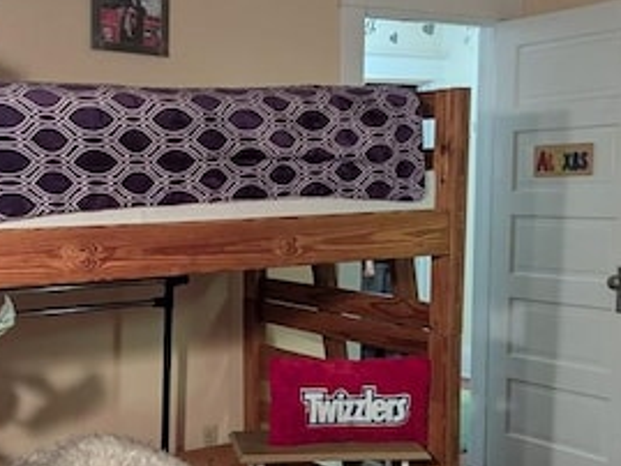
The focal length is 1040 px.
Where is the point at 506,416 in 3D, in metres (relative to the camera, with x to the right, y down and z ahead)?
(0.83, 0.79, 4.51)

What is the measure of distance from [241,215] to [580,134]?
2033mm

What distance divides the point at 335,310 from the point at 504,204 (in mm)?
1386

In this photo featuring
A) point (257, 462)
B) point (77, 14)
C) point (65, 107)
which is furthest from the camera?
point (77, 14)

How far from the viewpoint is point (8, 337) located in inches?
128

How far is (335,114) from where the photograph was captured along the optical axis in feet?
9.19

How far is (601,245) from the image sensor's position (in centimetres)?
414

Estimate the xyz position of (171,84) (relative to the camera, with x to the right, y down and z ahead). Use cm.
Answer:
(-48, -51, 362)

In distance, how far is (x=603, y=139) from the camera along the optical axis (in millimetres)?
4147

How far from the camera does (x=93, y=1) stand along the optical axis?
11.3 feet

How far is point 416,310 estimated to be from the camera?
3081mm

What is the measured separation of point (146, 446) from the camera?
9.70 feet

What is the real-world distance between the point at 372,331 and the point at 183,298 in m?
0.80

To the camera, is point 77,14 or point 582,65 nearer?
point 77,14

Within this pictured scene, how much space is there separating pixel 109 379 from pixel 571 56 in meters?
2.20

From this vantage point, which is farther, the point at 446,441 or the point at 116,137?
the point at 446,441

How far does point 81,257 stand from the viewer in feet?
7.64

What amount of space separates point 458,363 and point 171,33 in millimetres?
1513

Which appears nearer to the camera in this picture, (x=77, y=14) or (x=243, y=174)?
(x=243, y=174)

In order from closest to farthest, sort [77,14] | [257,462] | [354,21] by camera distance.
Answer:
[257,462] < [77,14] < [354,21]

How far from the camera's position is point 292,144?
2711 mm

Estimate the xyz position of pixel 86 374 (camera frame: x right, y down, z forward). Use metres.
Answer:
(-0.76, 0.48, 3.44)

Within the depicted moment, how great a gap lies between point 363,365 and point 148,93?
3.30ft
